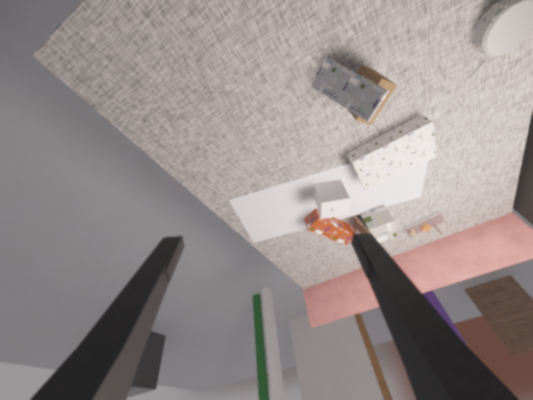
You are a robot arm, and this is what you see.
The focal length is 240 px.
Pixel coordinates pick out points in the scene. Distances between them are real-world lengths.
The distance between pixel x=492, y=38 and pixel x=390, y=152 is 24 cm.
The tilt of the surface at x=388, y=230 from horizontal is 0°.
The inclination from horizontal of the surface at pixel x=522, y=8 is 0°.
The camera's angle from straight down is 43°.
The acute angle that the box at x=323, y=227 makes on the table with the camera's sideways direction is 35°.
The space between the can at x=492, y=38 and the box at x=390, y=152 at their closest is 13 cm.
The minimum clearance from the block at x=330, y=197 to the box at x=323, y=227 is 4 cm.
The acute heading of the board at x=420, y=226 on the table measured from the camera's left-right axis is 38°.
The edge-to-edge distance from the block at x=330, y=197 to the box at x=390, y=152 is 4 cm.
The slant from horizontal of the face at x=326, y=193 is 90°.
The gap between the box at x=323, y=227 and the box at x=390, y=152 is 14 cm.
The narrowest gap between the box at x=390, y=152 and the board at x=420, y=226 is 28 cm.
